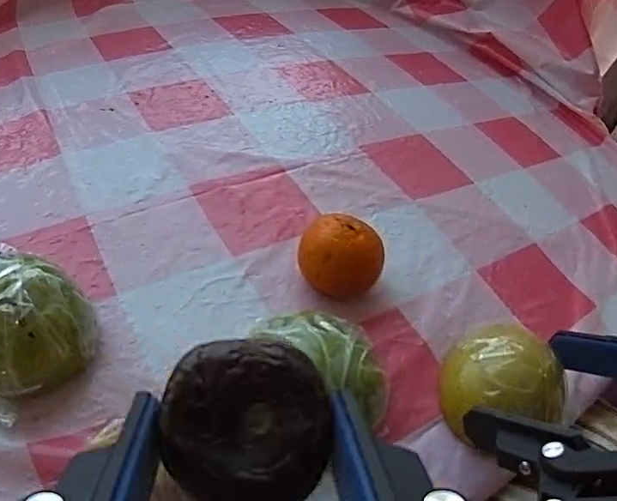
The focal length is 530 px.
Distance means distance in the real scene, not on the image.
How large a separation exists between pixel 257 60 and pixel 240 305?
0.785ft

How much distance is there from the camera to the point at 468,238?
28.8 cm

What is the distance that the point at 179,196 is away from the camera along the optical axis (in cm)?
27.0

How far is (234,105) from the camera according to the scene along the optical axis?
341 millimetres

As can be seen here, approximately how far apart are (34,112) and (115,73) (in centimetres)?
7.2

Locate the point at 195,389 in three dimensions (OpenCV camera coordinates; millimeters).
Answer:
(-23, 29, 104)

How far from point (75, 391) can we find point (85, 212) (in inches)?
4.05

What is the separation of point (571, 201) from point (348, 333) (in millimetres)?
233

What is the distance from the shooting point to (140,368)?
199mm

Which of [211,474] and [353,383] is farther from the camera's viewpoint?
[353,383]

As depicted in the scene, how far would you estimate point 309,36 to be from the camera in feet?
1.462

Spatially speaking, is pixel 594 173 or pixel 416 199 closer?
pixel 416 199

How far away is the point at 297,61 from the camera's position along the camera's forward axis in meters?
0.404

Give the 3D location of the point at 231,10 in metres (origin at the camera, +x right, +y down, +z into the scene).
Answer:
(-0.068, -0.230, 0.466)

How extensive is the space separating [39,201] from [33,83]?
0.447 feet

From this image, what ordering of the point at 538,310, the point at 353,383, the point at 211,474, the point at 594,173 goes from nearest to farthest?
1. the point at 211,474
2. the point at 353,383
3. the point at 538,310
4. the point at 594,173

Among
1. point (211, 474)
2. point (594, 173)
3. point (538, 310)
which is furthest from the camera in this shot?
point (594, 173)

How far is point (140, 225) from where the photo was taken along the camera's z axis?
25.1 centimetres

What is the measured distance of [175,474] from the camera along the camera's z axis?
0.104m

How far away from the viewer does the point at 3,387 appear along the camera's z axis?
16.4 centimetres

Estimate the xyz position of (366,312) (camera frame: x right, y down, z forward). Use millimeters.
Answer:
(27, 28, 239)

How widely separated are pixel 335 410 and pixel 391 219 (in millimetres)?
189
